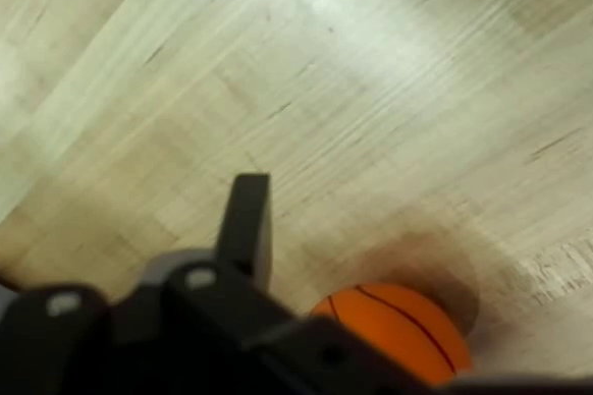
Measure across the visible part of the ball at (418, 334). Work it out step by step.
True size ≈ 6.7 cm
Edge pixels: (343, 289), (470, 365)
Size in the image = √((470 - 343)² + (365 - 289)²) = 148 px
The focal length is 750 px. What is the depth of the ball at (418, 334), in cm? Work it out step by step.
Depth = focal length · true size / size in the image = 750 · 6.7 / 148 = 34.0 cm
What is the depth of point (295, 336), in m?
0.092
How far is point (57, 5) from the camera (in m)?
0.362
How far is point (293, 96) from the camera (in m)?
0.342
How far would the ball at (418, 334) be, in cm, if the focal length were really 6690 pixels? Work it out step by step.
Depth = focal length · true size / size in the image = 6690 · 6.7 / 148 = 302.9 cm
